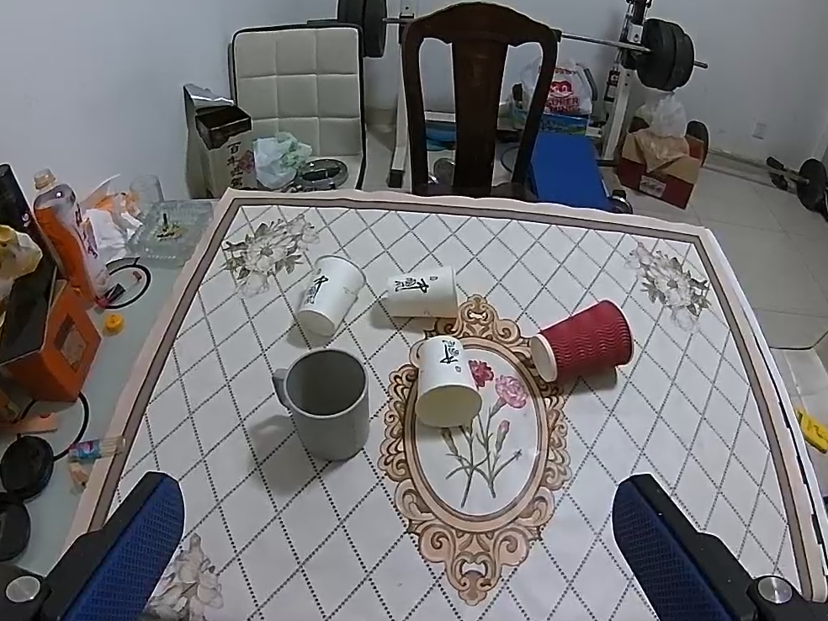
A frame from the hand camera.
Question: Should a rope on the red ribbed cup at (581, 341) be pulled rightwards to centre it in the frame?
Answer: No.

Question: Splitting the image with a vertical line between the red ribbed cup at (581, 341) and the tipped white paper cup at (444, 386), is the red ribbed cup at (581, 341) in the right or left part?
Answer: Right.

